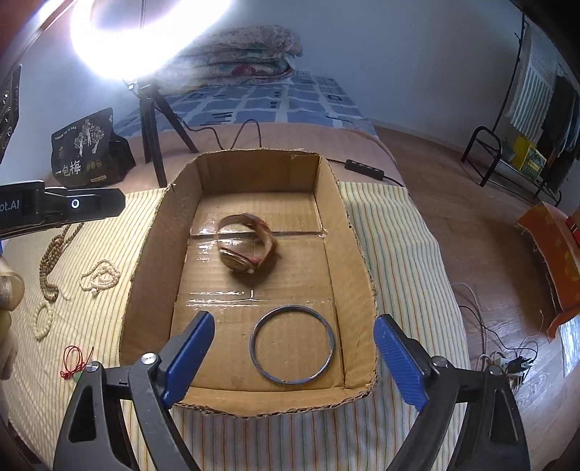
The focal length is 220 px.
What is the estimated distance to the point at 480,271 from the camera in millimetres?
660

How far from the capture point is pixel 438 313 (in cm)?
20.9

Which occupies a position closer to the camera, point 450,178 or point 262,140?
point 262,140

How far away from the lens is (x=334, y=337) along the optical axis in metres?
0.18

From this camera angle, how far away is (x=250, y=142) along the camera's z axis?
15.64 inches

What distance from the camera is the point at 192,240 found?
0.779ft

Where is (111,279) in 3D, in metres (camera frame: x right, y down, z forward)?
(-0.214, 0.033, 0.200)

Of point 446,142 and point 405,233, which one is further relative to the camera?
point 446,142

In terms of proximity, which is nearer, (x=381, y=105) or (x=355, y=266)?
(x=355, y=266)

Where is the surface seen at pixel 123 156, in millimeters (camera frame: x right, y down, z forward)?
(-328, -184, 312)

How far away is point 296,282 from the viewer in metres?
0.22

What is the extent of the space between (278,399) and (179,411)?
0.308 feet

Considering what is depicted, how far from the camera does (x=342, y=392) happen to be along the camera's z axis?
0.447 feet

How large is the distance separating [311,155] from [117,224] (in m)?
0.29

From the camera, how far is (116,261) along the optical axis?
217 mm

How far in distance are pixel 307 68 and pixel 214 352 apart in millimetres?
1596

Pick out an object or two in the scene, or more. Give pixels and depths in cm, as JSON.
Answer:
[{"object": "cardboard box", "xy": [346, 259], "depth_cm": 19.1}, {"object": "striped cloth", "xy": [392, 232], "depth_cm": 26.8}]

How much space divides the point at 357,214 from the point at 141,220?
0.972ft
